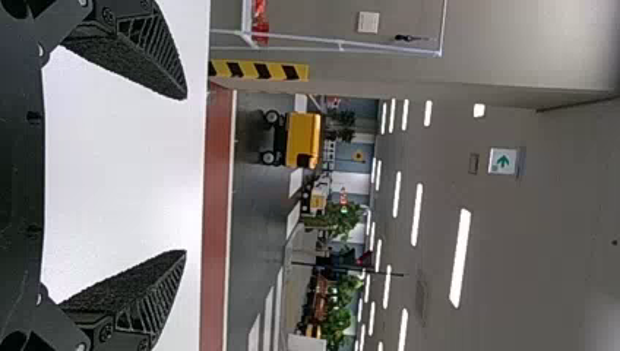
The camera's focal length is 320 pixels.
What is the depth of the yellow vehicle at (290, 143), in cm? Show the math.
True span ≈ 69.0 cm
Edge pixels: (289, 165), (293, 113)
Span in the image = √((293 − 289)² + (165 − 113)²) = 52 px
Distance from the camera = focal length × true span / span in the image = 320 × 69.0 / 52 = 424.6 cm
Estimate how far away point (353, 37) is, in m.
2.03
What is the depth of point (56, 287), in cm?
30.6
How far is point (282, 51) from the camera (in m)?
2.08
